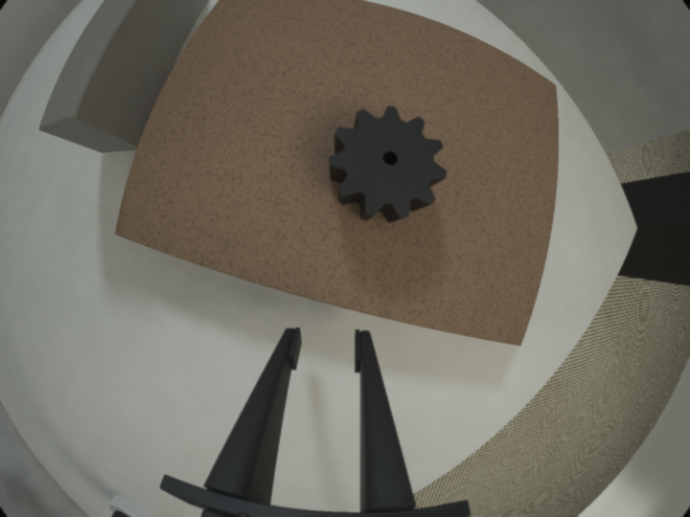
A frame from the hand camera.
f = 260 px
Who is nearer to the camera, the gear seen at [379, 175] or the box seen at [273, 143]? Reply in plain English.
The gear, I think.
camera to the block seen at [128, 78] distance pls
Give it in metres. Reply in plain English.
Maybe 0.098 metres.
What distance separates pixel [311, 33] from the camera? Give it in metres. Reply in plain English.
Maybe 0.113 metres.
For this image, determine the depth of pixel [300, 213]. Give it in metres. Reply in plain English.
Roughly 0.118 metres.
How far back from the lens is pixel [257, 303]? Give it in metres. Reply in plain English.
Roughly 0.148 metres.
